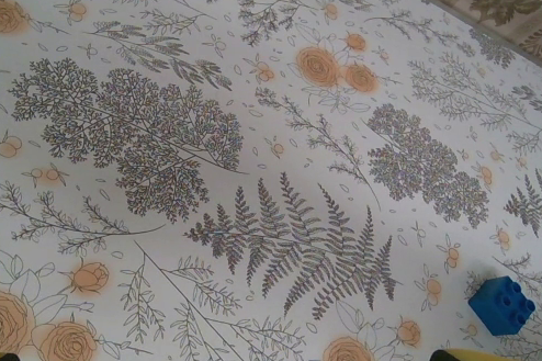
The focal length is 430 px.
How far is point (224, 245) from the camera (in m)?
0.280
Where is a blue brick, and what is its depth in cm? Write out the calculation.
Location: (500, 304)
Edges: (483, 321), (520, 292)
Apparent size = sqrt((520 - 483)^2 + (321 - 292)^2) = 47 px
Physical size: about 3.5 cm
Distance from the camera = focal length * physical size / apparent size = 430 * 3.5 / 47 = 32.0 cm
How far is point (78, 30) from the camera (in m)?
0.299
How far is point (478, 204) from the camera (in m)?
0.363
